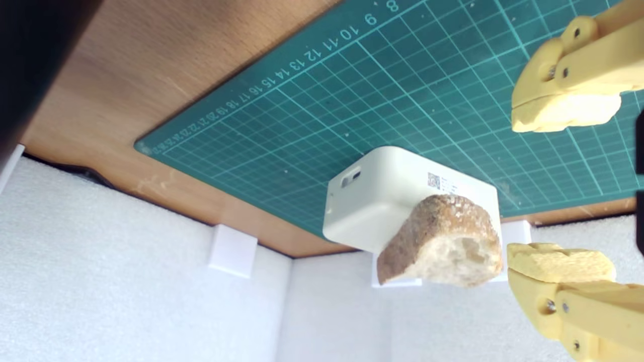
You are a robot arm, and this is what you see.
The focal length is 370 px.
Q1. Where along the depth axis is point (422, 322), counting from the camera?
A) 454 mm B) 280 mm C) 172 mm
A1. A

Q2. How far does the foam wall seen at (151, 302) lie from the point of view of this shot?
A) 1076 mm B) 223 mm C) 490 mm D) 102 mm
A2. C

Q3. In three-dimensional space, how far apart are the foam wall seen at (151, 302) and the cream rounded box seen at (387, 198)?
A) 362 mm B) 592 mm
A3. A

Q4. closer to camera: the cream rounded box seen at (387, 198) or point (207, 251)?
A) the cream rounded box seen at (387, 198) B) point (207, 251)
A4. A

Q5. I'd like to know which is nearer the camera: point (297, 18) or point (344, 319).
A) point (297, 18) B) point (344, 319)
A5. A

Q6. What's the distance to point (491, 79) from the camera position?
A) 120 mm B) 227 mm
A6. B

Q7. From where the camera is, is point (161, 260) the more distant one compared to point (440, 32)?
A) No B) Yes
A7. B

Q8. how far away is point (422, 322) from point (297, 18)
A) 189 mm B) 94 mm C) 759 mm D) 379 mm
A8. D

